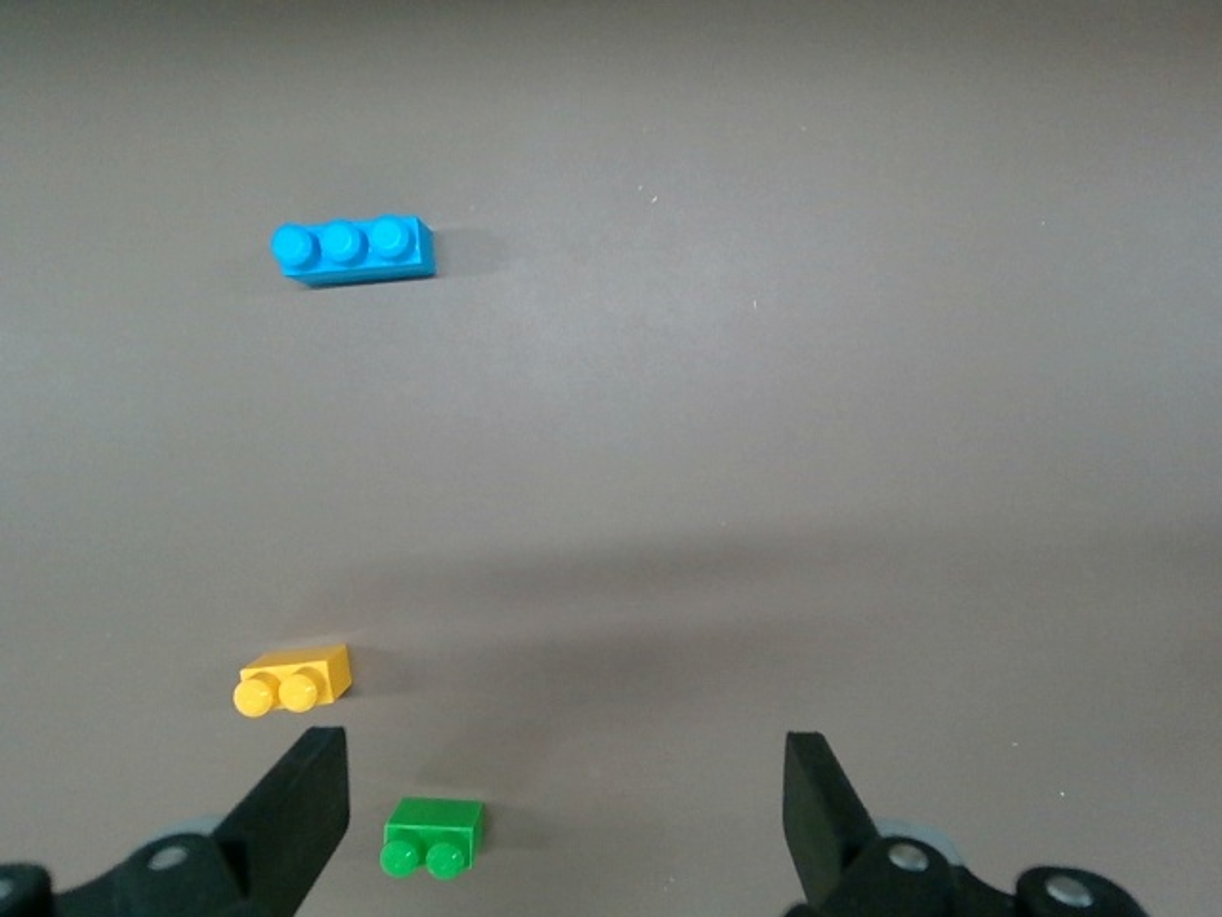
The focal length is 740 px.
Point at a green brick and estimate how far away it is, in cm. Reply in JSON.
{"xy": [434, 837], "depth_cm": 51.7}
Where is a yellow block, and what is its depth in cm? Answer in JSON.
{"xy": [294, 682], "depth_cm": 49.7}
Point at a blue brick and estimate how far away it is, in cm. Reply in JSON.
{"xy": [352, 251], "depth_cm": 47.5}
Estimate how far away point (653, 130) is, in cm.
51.8
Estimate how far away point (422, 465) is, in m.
0.54
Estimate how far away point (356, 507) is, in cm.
53.9
